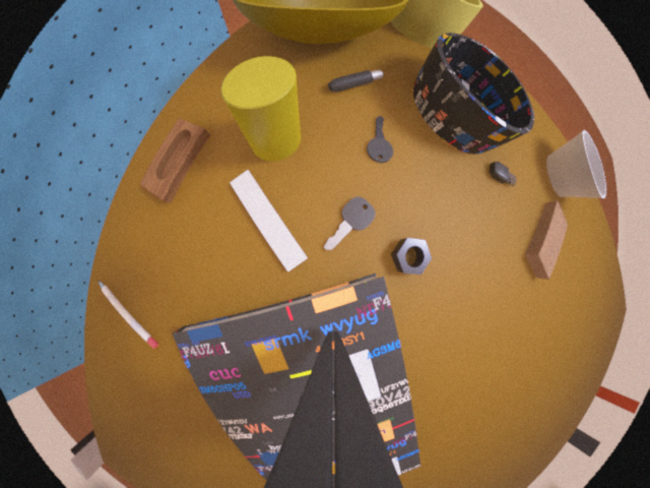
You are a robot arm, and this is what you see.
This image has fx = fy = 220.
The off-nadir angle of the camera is 4°.
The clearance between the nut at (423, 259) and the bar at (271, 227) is 6.4 cm.
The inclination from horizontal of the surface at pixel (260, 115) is 90°.
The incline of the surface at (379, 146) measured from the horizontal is 0°.
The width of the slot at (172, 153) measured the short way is 1.8 cm.
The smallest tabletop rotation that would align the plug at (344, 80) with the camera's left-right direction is 28°.
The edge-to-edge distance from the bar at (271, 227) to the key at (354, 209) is 1.4 cm.
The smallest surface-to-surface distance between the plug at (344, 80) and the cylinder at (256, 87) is 4.6 cm.
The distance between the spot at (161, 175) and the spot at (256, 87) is 12.7 cm.
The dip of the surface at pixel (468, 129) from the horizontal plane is 87°.
